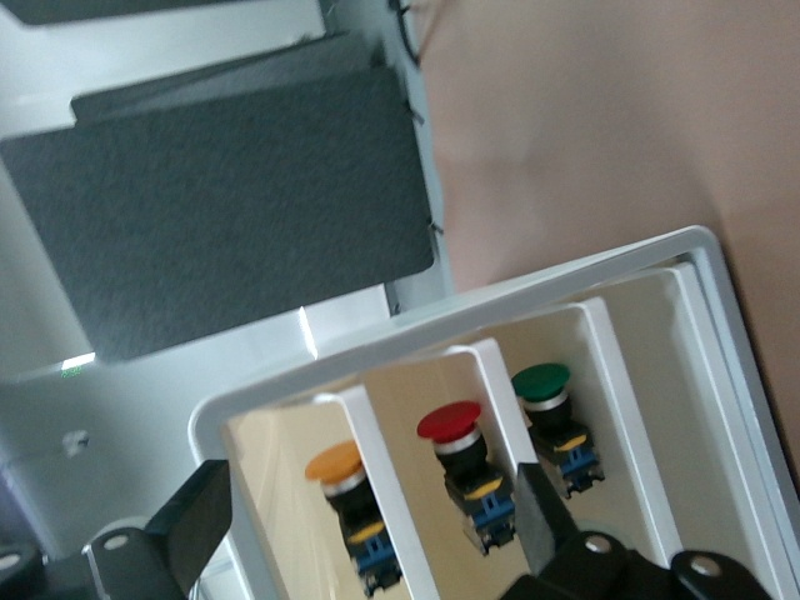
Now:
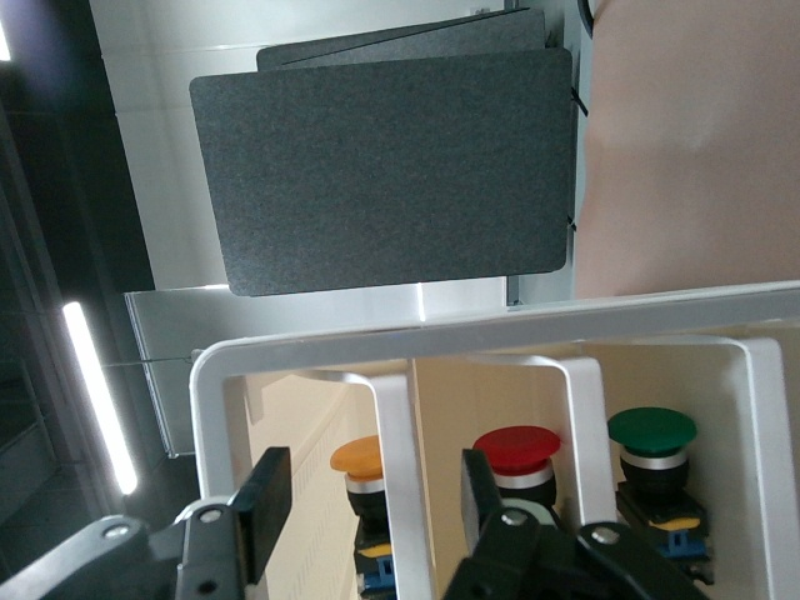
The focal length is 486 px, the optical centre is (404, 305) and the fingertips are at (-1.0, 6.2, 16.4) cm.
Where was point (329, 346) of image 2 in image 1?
[299, 376]
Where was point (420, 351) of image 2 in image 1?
[368, 363]
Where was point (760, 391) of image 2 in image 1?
[600, 335]
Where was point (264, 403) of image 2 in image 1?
[242, 441]
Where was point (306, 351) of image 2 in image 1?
[280, 386]
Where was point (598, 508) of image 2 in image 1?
[521, 450]
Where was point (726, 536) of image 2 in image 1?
[605, 442]
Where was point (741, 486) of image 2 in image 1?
[605, 403]
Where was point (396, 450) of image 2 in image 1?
[371, 444]
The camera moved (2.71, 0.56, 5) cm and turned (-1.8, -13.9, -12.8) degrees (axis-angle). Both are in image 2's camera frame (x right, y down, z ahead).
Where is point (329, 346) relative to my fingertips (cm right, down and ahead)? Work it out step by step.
In image 1: (299, 376)
Lens distortion: small
Corrected for the turn = (299, 376) rotated by (1.8, 13.9, 12.8) degrees = (407, 348)
Parallax in x = 407 - 329 = 78 px
Pixels from centre = 407 - 404 = 3 px
Depth = (focal length · move right - pixels from centre · move ahead) / parallax = (486 · 2.71 - 3 · 5) / 78 = (1317.06 - 15) / 78 = 1302.06 / 78 = 16.7 cm
Right of the camera = (x - centre x) · depth / focal length = (329 - 404) · 16.7 / 486 = -2.6 cm
Down from the camera = (y - centre y) · depth / focal length = (346 - 305) · 16.7 / 486 = 1.4 cm
Offset = (right, down, depth) - fingertips = (-2.6, 1.4, 16.7) - (-1.0, 6.2, 16.4) = (-1.6, -4.8, 0.3) cm
Between the fingers? no
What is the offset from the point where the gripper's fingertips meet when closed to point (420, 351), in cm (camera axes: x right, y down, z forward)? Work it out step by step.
In image 1: (368, 363)
Lens distortion: small
Corrected for the turn = (368, 363) rotated by (1.8, 13.9, 12.8) degrees = (475, 352)
Parallax in x = 475 - 420 = 55 px
Pixels from centre = 475 - 404 = 71 px
Depth = (focal length · move right - pixels from centre · move ahead) / parallax = (486 · 2.71 - 71 · 5) / 55 = (1317.06 - 355) / 55 = 962.06 / 55 = 17.5 cm
Right of the camera = (x - centre x) · depth / focal length = (420 - 404) · 17.5 / 486 = 0.6 cm
Down from the camera = (y - centre y) · depth / focal length = (351 - 305) · 17.5 / 486 = 1.7 cm
Offset = (right, down, depth) - fingertips = (0.6, 1.7, 17.5) - (-1.0, 6.2, 16.4) = (1.6, -4.5, 1.1) cm
Between the fingers? no
